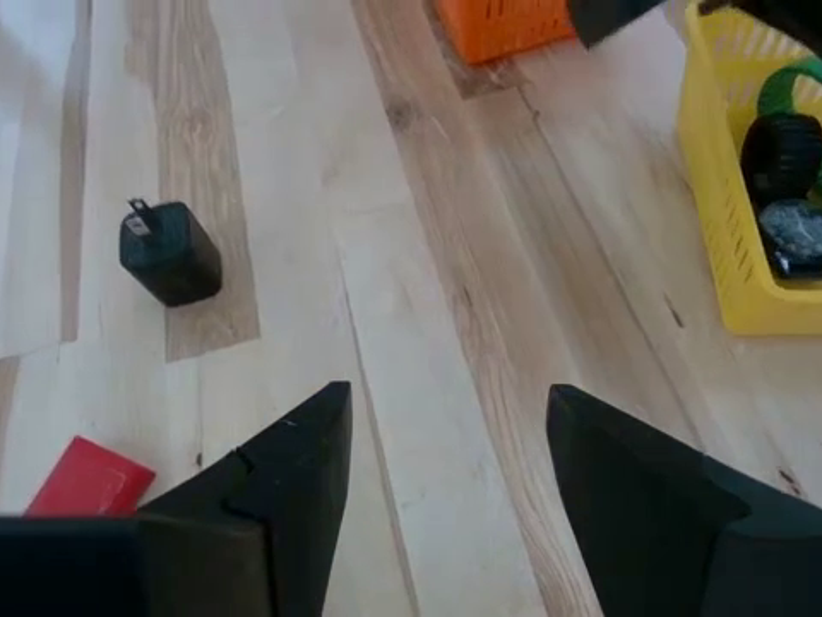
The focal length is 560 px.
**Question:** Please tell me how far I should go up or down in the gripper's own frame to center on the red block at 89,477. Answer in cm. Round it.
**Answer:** Move 8 cm down.

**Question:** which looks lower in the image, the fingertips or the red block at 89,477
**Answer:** In the image, the red block at 89,477 appears lower than the fingertips.

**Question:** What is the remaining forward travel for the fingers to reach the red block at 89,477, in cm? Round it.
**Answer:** 9 cm ahead.

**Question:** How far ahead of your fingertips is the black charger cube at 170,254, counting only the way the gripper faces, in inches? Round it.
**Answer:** 5 in forward.

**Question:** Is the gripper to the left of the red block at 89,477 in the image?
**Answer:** Nope

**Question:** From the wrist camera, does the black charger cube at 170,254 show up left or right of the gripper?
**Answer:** The black charger cube at 170,254? left.

